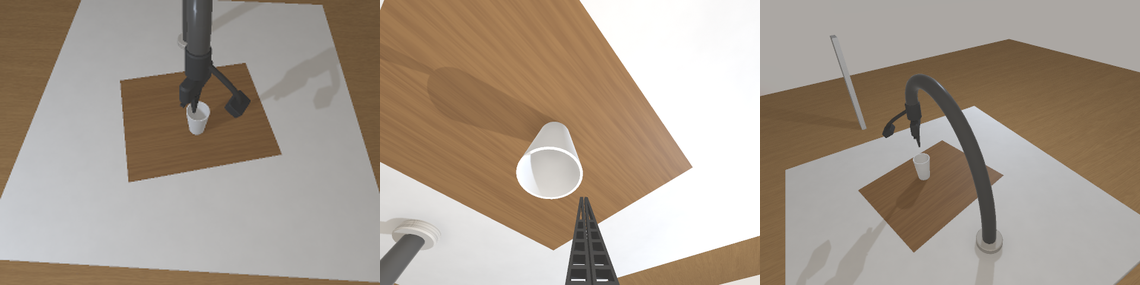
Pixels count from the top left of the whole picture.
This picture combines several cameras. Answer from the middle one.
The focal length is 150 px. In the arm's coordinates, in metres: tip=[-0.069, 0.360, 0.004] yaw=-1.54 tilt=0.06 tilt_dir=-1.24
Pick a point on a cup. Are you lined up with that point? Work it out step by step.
Cup: pixel (550, 164)
Going straight down, the gripper lands at: (578, 167)
Gap right in the image ≈ -0.038 m
Gap up in the image ≈ -0.032 m, ignoring height (the point only appears above the landing spot because of the viewpoint)
Image right, in the arm's axes = (cos(yaw), sin(yaw)) = (cos(-1.54), sin(-1.54)) = (0.031, -1.000)
Image up, in the arm's axes = (-sin(yaw), cos(yaw)) = (1.000, 0.031)
Move = gap right * image right + gap up * image up = -0.038 * (0.031, -1.000) + (-0.032) * (1.000, 0.031) = (-0.033, 0.037) m
Goal = tip + move = (-0.069, 0.360) + (-0.033, 0.037) = (-0.102, 0.397) m
Distance to move = sqrt((-0.033)^2 + 0.037^2) = 0.050 m
Lined up (within 0.02 m)? 0.050 >= 0.02, so no
